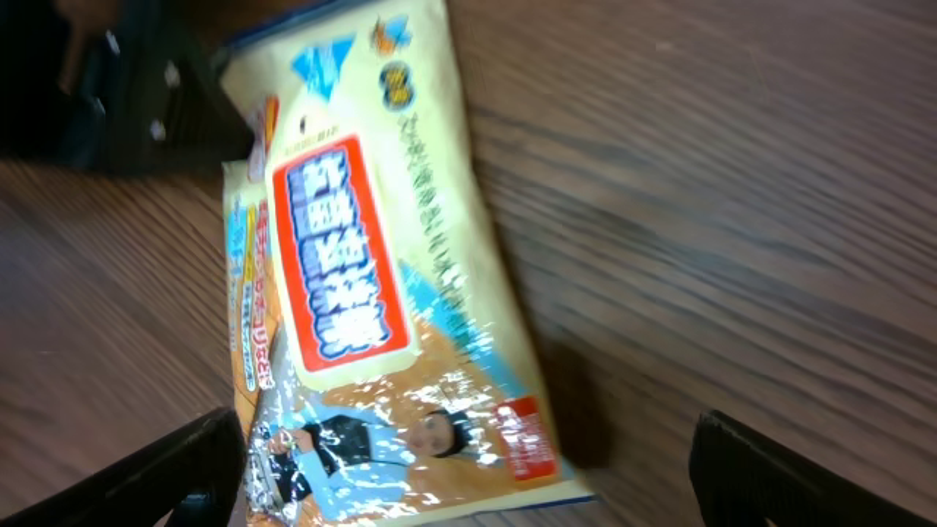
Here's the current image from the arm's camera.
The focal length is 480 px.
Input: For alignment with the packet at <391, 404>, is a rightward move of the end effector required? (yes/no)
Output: no
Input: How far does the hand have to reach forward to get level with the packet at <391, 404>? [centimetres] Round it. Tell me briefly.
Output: About 7 centimeters along the axis.
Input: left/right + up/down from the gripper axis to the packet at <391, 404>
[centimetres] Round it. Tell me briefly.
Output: Shift 3 centimeters left and 5 centimeters down.
